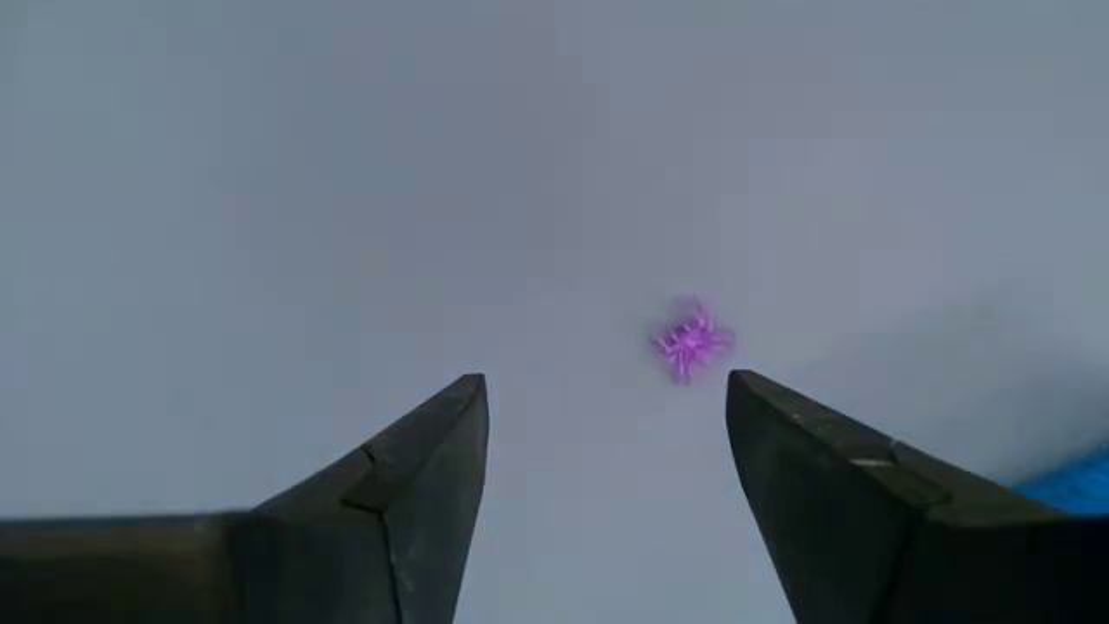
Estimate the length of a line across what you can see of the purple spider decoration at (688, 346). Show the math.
Real size ≈ 2.2 cm
Endpoints: (669, 366), (713, 322)
Size in the image = √((713 − 669)² + (366 − 322)²) = 62 px
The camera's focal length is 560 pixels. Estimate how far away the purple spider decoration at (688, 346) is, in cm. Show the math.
Depth = focal length × real size / size in the image = 560 × 2.2 / 62 = 19.9 cm
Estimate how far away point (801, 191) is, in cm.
18.6
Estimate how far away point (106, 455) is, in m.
0.186
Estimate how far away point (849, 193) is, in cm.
18.8
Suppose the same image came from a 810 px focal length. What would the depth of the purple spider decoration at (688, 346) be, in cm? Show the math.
Depth = focal length × real size / size in the image = 810 × 2.2 / 62 = 28.7 cm
